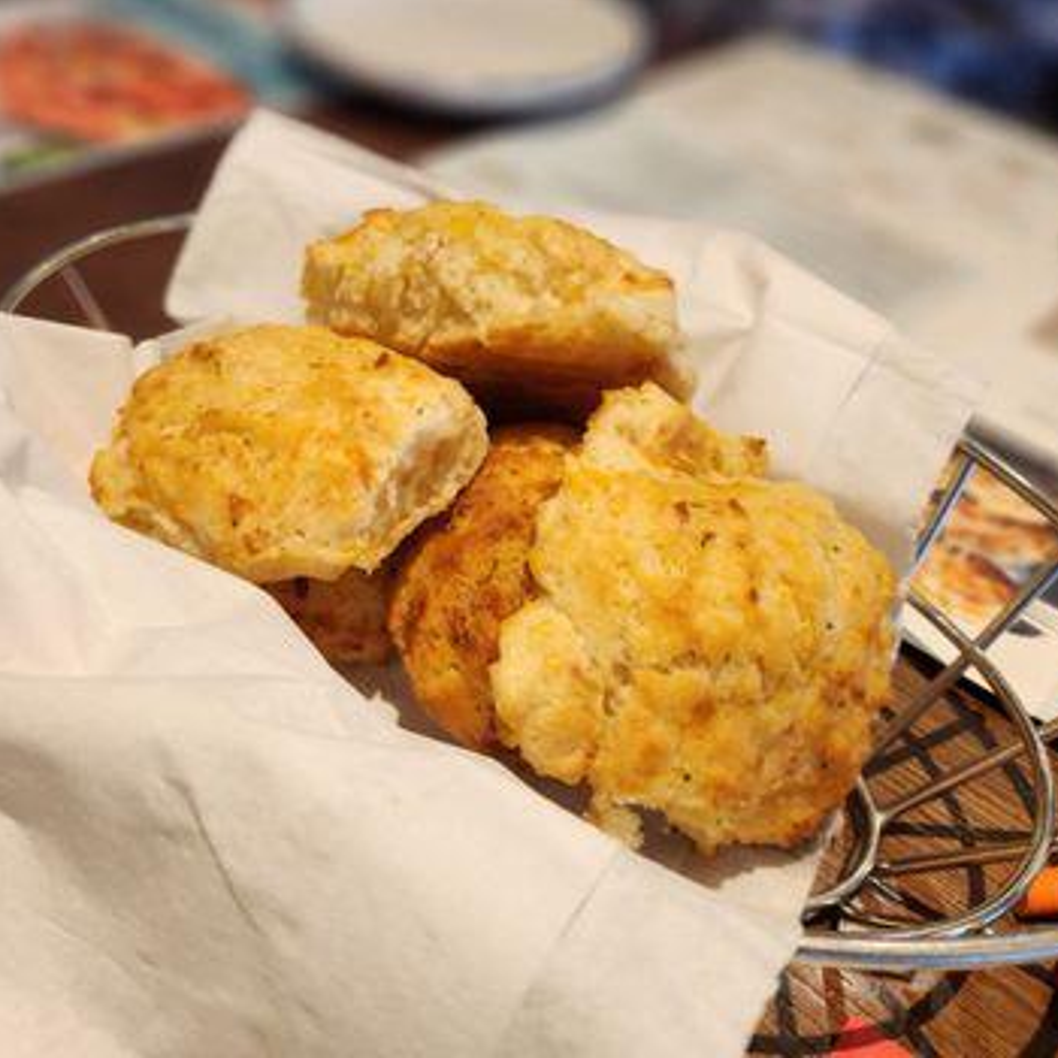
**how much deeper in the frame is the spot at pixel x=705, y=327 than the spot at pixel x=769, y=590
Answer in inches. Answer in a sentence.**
It's 3.5 inches deeper.

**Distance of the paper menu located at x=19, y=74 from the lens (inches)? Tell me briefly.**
Approximately 32.8 inches.

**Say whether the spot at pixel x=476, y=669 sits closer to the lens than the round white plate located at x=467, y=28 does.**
Yep

